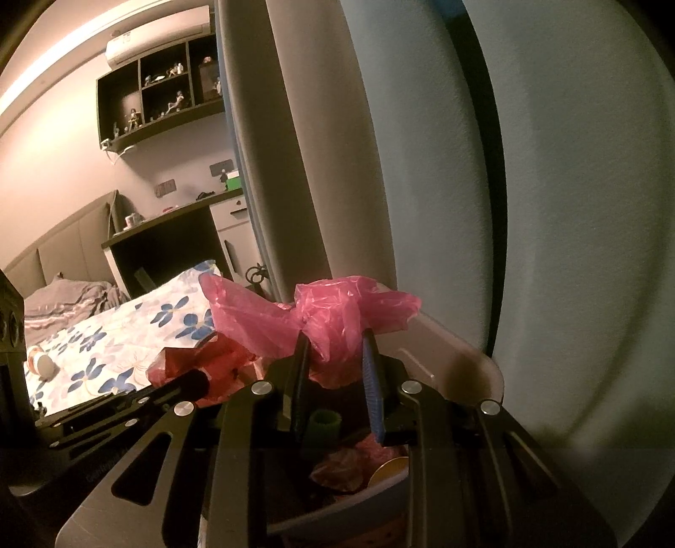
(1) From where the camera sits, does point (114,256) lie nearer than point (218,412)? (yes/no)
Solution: no
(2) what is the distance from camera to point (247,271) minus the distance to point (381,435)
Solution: 132.7 cm behind.
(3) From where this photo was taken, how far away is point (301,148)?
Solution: It's about 30.7 cm away.
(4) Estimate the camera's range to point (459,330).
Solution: 20.2 cm.
